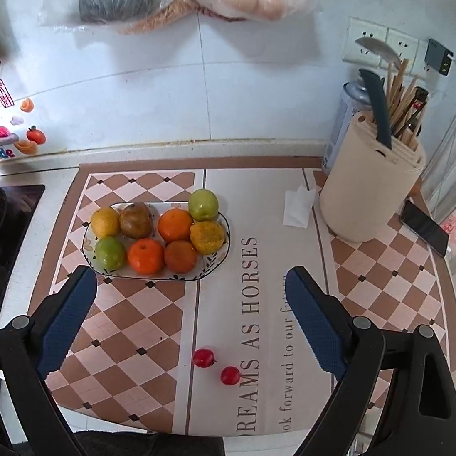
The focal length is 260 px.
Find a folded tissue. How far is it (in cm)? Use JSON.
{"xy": [298, 207], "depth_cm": 45.4}
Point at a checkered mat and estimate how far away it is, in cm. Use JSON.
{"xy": [129, 315], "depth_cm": 39.4}
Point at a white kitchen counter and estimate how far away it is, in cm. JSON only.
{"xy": [25, 277], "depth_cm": 45.2}
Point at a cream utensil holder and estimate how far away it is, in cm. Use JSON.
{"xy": [368, 198], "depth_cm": 33.3}
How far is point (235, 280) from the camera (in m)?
0.412
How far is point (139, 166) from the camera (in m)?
0.602
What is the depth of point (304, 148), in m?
0.544
